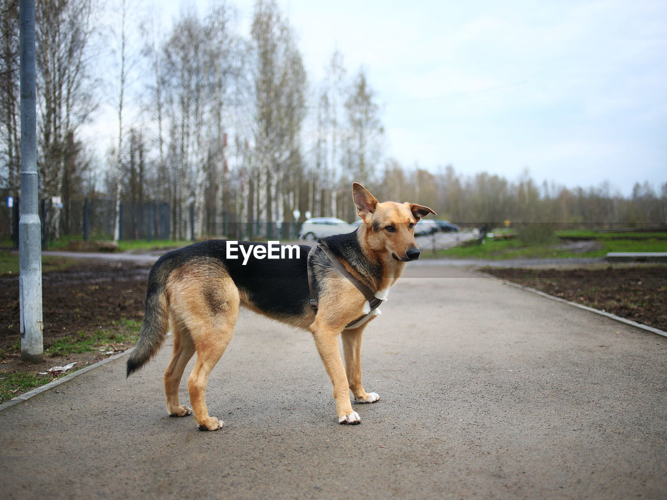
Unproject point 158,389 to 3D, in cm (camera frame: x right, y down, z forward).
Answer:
(-179, 143, 475)

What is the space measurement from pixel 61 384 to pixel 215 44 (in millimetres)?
29863

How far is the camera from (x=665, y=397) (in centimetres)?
434

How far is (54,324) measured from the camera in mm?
7043

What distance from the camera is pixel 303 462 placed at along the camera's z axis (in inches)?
122

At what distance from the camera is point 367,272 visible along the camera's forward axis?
4099 mm

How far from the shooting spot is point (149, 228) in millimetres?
31591

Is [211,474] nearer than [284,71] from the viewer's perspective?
Yes

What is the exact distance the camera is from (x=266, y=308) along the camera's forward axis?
13.3 feet

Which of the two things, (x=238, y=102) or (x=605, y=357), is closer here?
(x=605, y=357)

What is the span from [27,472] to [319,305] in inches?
90.5

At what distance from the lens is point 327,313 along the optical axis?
393cm

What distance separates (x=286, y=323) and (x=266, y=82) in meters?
32.1

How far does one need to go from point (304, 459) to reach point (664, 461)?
233 cm

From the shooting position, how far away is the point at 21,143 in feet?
17.7

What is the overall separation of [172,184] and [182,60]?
506 inches

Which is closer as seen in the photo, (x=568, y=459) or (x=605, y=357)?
(x=568, y=459)

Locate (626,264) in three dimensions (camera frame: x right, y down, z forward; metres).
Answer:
(10.53, 0.53, 17.18)

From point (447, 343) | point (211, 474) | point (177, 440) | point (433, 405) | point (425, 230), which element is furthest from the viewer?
point (425, 230)

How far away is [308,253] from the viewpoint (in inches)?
169

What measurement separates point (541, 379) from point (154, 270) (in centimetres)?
404

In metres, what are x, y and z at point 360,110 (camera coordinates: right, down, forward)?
(2.59, -13.51, 45.43)

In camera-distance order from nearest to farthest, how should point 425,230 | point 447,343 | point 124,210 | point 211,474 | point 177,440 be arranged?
point 211,474, point 177,440, point 447,343, point 124,210, point 425,230
